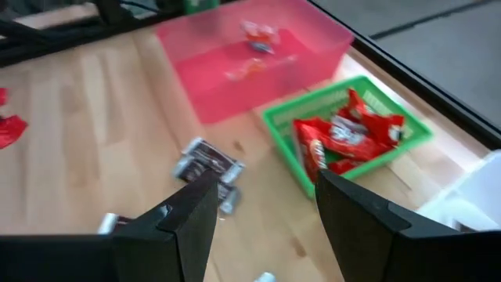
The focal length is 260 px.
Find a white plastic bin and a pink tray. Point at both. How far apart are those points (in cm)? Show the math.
White plastic bin: at (465, 206), depth ~ 27.0 cm
Pink tray: at (209, 51), depth ~ 46.6 cm
Gap across the image ~ 38.3 cm
Depth gap = 46.6 - 27.0 = 19.6 cm
Straight-line distance = sqrt(gap across the image**2 + depth gap**2) = sqrt(38.3**2 + 19.6**2) = 43.0 cm
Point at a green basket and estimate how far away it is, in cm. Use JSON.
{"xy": [322, 101], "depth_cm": 32.1}
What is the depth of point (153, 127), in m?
0.362
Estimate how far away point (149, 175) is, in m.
0.316
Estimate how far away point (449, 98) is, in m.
0.349
